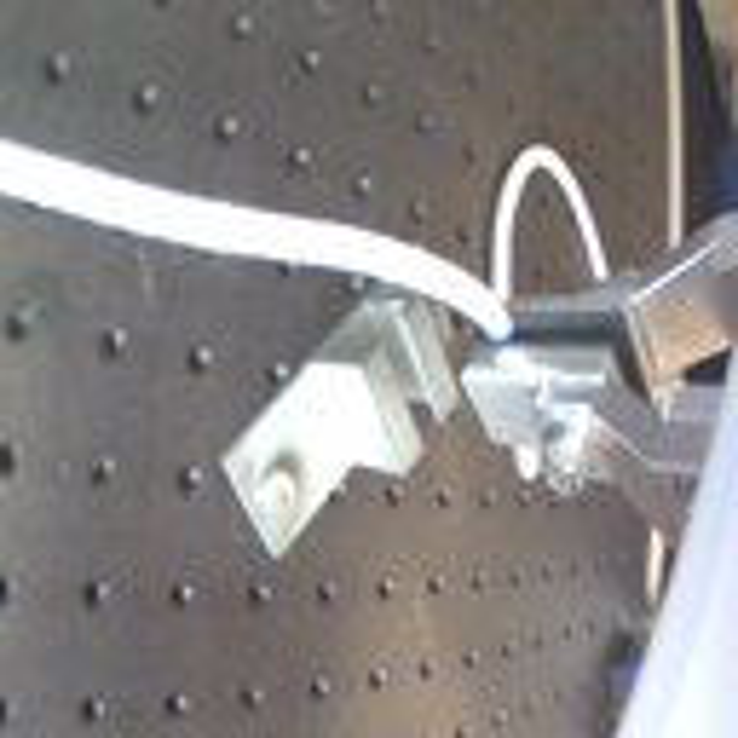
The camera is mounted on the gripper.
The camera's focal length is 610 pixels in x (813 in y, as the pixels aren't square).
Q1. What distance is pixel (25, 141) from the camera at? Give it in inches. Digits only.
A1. 5.5

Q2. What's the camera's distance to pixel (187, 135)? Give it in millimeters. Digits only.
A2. 168

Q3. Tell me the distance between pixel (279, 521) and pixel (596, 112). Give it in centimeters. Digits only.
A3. 23.6

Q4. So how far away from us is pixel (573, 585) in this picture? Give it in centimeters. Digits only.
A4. 29.3

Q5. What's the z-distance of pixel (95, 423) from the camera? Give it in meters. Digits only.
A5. 0.154

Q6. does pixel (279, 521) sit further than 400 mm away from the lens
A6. no

